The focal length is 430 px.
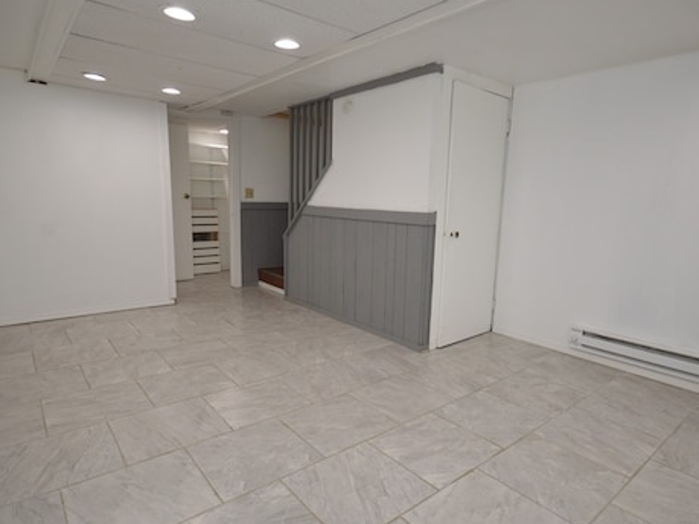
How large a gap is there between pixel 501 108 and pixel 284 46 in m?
2.06

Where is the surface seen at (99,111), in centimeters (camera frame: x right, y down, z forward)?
(-258, -156, 469)

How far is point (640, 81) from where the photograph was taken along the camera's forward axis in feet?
10.3

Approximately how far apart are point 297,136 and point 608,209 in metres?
3.48

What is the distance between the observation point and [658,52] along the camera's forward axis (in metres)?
2.92

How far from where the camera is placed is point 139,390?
9.79ft

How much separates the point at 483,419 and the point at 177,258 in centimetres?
540

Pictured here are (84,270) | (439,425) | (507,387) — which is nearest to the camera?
(439,425)

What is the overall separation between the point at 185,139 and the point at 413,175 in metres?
4.24

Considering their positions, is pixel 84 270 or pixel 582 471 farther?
pixel 84 270

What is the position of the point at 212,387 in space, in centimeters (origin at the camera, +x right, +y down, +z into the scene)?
(-93, 87, 303)

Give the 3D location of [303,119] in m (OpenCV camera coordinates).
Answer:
(-0.52, -1.67, 5.14)

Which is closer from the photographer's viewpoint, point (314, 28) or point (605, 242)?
point (314, 28)

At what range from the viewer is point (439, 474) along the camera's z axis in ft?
6.84

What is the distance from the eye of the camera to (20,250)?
4.41 metres

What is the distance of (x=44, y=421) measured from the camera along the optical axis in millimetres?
2586

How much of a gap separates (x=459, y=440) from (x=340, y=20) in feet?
8.32

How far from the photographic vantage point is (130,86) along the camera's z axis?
4379 millimetres

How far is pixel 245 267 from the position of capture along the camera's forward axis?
6.30 meters

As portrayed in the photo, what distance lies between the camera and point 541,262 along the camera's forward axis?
389 cm

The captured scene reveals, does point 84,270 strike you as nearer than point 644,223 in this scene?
No

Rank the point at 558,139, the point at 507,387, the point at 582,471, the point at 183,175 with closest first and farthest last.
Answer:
the point at 582,471 → the point at 507,387 → the point at 558,139 → the point at 183,175

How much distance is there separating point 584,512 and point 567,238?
244 centimetres
